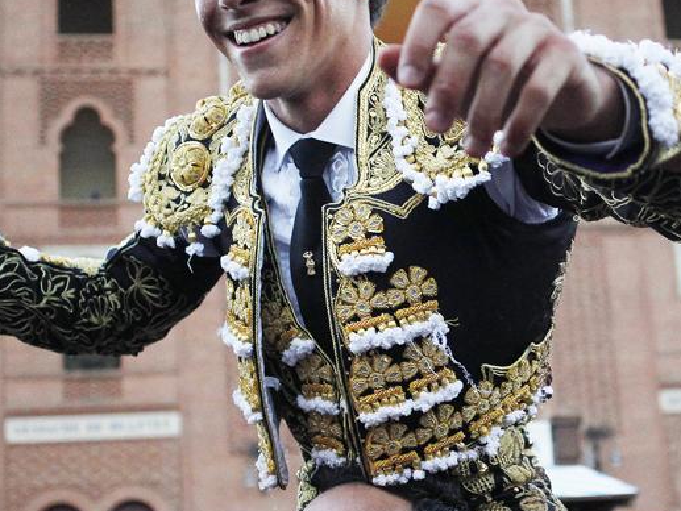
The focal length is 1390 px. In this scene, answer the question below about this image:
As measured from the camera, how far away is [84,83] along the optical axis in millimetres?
22746

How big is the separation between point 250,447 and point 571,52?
806 inches

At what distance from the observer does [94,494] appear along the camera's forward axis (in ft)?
69.2

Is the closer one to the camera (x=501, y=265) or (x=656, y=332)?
(x=501, y=265)

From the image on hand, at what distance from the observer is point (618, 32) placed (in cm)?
2332

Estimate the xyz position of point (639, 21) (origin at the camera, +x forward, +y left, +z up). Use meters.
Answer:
(23.77, -5.21, 4.08)

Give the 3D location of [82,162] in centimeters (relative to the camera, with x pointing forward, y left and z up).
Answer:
(2343, 430, 156)

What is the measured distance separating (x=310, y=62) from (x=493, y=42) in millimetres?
1155

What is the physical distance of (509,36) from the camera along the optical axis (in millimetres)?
1337

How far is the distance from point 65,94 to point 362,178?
2089 centimetres

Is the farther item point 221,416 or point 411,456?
point 221,416

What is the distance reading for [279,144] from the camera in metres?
2.66

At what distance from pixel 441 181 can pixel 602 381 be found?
67.4 feet

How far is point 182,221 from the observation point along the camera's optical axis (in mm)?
2735

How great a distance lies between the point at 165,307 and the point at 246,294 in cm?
35

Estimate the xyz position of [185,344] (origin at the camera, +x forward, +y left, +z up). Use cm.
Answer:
(2183, 241, -138)

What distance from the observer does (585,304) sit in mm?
22662

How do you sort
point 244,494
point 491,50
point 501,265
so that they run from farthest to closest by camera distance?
1. point 244,494
2. point 501,265
3. point 491,50

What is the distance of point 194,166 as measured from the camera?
2.77 meters

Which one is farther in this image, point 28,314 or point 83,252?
point 83,252

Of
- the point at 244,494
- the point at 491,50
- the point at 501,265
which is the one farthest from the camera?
the point at 244,494

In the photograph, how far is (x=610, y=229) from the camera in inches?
923

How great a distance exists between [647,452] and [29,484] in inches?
380
